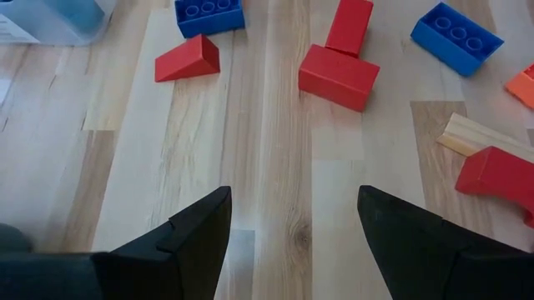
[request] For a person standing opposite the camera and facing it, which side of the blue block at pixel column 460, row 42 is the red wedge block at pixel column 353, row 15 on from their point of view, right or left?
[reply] right
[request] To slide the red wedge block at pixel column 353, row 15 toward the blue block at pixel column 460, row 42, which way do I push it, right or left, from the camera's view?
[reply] right
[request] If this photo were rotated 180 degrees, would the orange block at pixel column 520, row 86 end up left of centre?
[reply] yes
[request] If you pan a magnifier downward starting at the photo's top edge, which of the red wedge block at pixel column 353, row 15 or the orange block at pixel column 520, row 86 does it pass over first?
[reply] the red wedge block
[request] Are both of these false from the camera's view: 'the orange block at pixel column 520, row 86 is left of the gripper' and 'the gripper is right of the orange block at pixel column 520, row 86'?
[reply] yes
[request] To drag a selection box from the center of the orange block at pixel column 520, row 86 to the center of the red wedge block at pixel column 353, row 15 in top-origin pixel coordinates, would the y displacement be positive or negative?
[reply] negative
